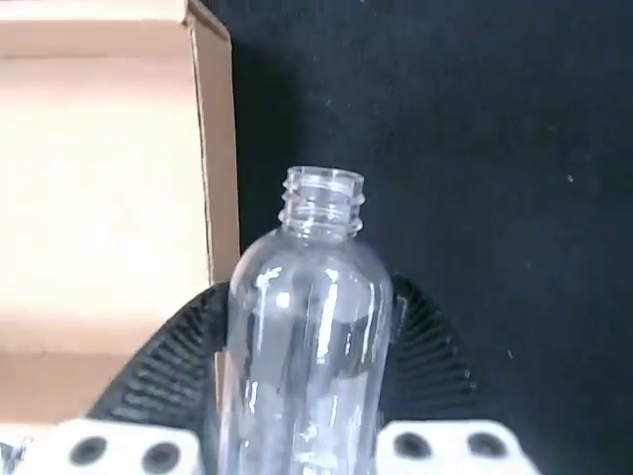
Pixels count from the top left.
The distance from the camera to the surface at 489,105 comes out to 17.1 cm.
In this image, the surface at 136,330 is behind the uncapped bottle located at 314,238 by roughly 9.1 cm.
The depth of the surface at 188,180 is 19.3 cm.
The estimated depth of the surface at 253,333 from the camera is 11.5 cm.
distance from the uncapped bottle located at 314,238 to the surface at 148,199 is roughly 10.7 cm
Straight-line distance, the surface at 188,180 to the surface at 489,105: 12.5 cm.
